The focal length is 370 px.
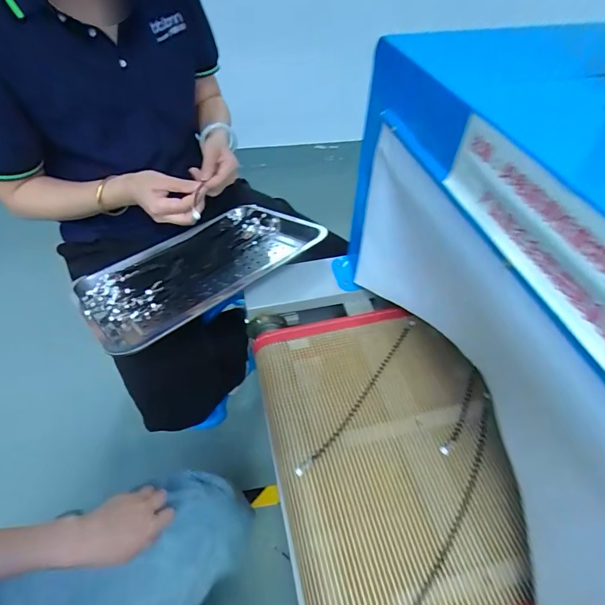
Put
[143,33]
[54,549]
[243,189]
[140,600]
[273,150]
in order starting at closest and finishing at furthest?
[54,549] < [140,600] < [143,33] < [243,189] < [273,150]

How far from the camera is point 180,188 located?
0.577 meters

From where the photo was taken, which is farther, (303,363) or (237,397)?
(237,397)

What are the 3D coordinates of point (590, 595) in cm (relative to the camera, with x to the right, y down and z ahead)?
(21.8, 22.2, 28.3)

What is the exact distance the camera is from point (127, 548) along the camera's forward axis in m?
0.410

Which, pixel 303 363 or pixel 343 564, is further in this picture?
pixel 303 363

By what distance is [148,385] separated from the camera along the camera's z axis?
0.656 m

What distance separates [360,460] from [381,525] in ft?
0.230

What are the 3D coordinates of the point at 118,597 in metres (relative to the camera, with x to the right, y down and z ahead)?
(-0.212, 0.339, 0.429)

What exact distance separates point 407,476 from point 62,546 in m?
0.369

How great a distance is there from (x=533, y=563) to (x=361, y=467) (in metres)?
0.181

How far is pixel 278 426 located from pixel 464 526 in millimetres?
232

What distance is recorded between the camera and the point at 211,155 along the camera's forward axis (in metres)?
0.668

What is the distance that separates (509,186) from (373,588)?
0.388 meters

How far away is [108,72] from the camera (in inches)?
25.02

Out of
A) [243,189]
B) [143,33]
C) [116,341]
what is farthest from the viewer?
[243,189]

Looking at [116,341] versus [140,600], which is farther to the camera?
[116,341]

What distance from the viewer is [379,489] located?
1.401ft

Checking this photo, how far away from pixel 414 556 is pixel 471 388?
219 mm

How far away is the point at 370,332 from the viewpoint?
1.849ft

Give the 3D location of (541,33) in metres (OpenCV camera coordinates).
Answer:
(0.255, -0.286, 0.398)

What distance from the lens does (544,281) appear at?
24.2cm

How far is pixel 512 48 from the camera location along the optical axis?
403 millimetres
